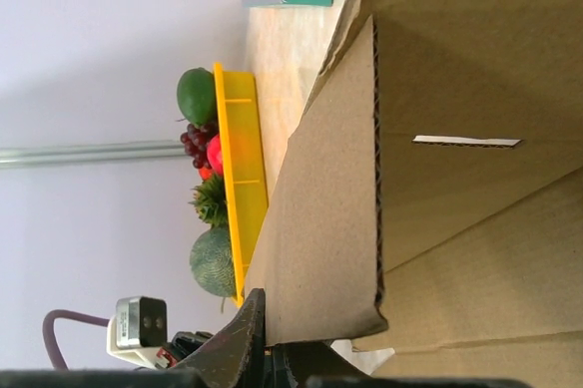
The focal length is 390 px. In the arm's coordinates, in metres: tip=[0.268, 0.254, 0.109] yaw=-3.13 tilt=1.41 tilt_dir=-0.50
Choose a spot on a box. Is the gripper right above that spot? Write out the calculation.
Box: at (451, 248)
Where the gripper would land: (488, 276)
Error right in the image ≈ -0.028 m
Error up in the image ≈ 0.002 m
Image right, in the arm's axes = (cos(yaw), sin(yaw)) = (cos(-3.13), sin(-3.13)) = (-1.000, -0.012)
Image up, in the arm's axes = (-sin(yaw), cos(yaw)) = (0.012, -1.000)
Move = error right · image right + error up · image up = -0.028 · (-1.000, -0.012) + 0.002 · (0.012, -1.000) = (0.028, -0.002) m
Goal = tip + move = (0.268, 0.254) + (0.028, -0.002) = (0.296, 0.252) m
Distance to move = √(0.028² + (-0.002)²) = 0.028 m
Lined up (within 0.02 m)? 0.028 ≥ 0.02, so no
